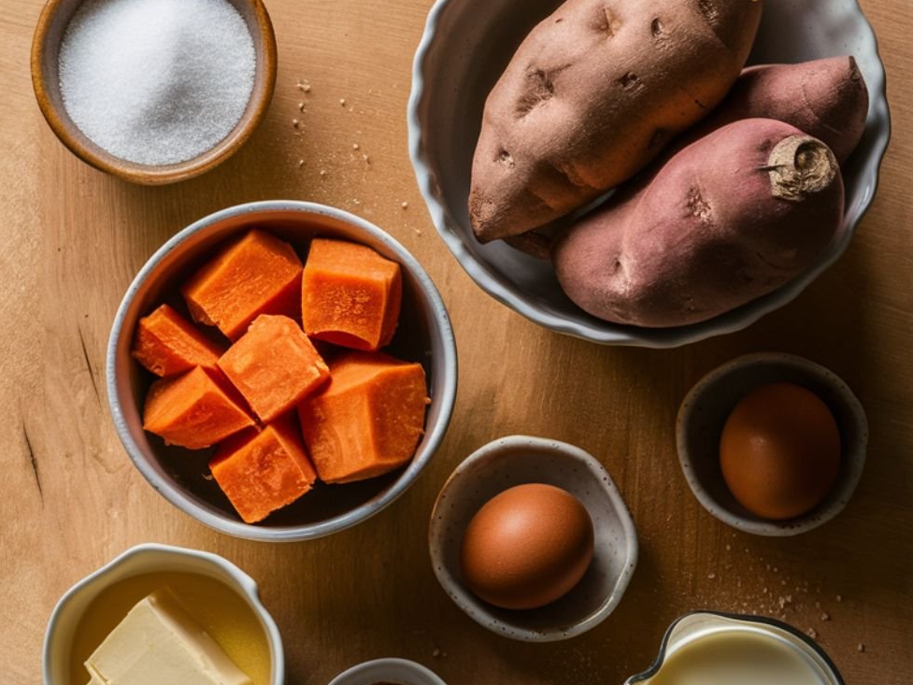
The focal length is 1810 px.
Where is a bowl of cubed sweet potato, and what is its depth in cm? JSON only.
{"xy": [280, 368], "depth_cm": 74.0}
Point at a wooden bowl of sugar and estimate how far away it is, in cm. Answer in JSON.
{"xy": [152, 60], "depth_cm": 78.5}
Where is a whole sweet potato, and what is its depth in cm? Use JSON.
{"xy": [608, 86], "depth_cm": 68.4}
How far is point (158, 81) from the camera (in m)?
0.784
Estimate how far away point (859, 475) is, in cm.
77.7
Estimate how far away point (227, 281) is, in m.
0.752
